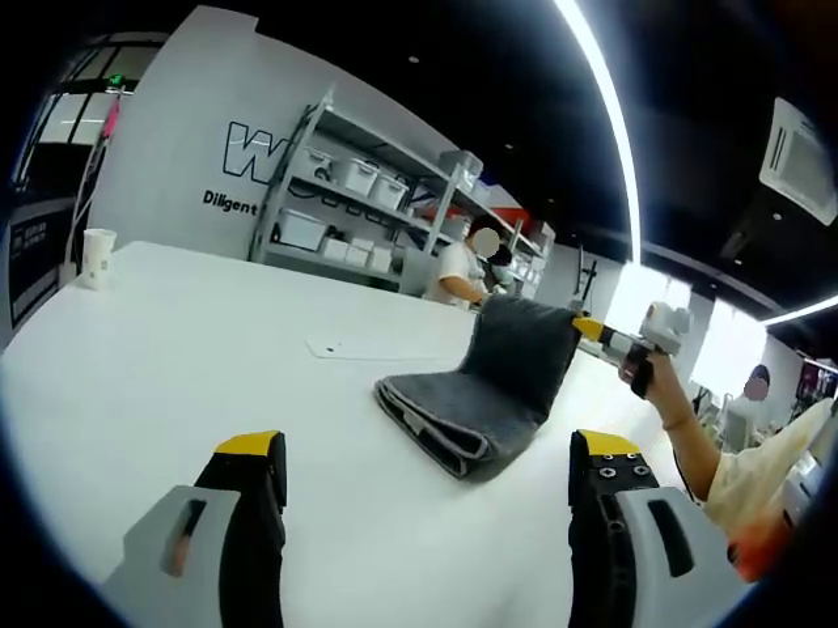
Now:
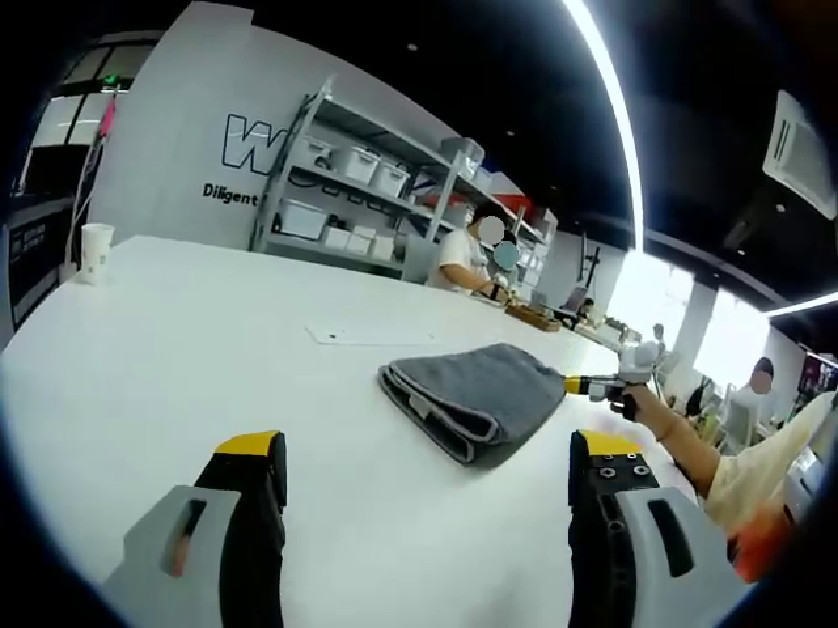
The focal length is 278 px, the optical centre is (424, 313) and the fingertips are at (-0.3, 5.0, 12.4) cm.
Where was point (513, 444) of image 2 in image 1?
[504, 460]
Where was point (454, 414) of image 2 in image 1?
[446, 432]
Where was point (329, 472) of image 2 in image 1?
[326, 482]
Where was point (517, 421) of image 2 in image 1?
[508, 439]
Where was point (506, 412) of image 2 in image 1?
[496, 430]
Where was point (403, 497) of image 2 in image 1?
[399, 508]
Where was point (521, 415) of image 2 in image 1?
[512, 432]
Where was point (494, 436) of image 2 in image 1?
[484, 453]
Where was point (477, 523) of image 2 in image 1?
[470, 534]
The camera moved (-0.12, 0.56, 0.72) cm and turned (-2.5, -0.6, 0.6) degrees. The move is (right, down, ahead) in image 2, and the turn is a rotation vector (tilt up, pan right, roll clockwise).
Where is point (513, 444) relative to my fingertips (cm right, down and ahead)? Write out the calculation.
Same point in image 1: (504, 460)
Lens distortion: too large to triangulate
Estimated depth ≈ 27.4 cm
Right of the camera ≈ 10.0 cm
Down from the camera ≈ 14.5 cm
From the fingertips = (right, down, depth) - fingertips = (10.0, 14.5, 27.4) - (-0.3, 5.0, 12.4) = (10.3, 9.5, 15.0) cm
If I closed now, would that point be between the fingertips? no
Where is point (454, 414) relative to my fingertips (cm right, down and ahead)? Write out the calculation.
Same point in image 1: (446, 432)
Lens distortion: small
Without the rotation = (446, 432) rotated by (2.5, 0.6, -0.6) degrees = (450, 418)
Disparity in x = 450 - 454 = -4 px, too small to triangulate
Estimated depth ≈ 23.9 cm
Right of the camera ≈ 2.8 cm
Down from the camera ≈ 9.2 cm
From the fingertips = (right, down, depth) - fingertips = (2.8, 9.2, 23.9) - (-0.3, 5.0, 12.4) = (3.1, 4.2, 11.5) cm
If I closed now, would that point be between the fingertips? no
